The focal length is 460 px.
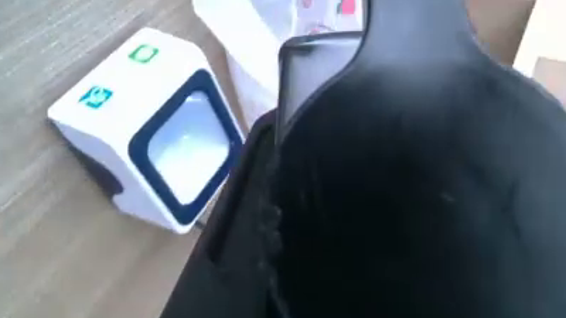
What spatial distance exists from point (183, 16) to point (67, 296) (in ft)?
0.758

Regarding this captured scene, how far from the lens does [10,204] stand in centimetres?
29.3

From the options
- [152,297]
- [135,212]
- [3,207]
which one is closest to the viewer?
[3,207]

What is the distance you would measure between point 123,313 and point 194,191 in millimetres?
160

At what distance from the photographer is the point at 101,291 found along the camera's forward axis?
390mm

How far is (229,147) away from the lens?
363 mm

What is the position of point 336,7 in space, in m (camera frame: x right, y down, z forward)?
(0.062, -0.175, 0.528)

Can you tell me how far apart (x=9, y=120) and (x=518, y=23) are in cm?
77.1

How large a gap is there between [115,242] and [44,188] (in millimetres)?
92

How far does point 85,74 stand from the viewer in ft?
1.015

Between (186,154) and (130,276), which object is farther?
(130,276)

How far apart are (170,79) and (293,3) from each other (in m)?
0.243

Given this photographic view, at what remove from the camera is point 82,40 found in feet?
0.982

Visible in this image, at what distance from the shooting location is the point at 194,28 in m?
0.388

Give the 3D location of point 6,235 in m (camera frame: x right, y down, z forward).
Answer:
(-0.170, 0.047, 0.299)

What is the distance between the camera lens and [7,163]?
284 mm

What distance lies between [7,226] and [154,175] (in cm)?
9.2

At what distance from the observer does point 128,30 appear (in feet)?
1.073

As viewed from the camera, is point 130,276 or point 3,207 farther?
point 130,276

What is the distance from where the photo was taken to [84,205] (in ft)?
1.134

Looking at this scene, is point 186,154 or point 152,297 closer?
point 186,154

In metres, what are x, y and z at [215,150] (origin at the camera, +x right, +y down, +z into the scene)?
(-0.050, -0.007, 0.351)

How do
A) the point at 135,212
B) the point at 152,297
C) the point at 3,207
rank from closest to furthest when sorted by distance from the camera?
the point at 3,207 → the point at 135,212 → the point at 152,297
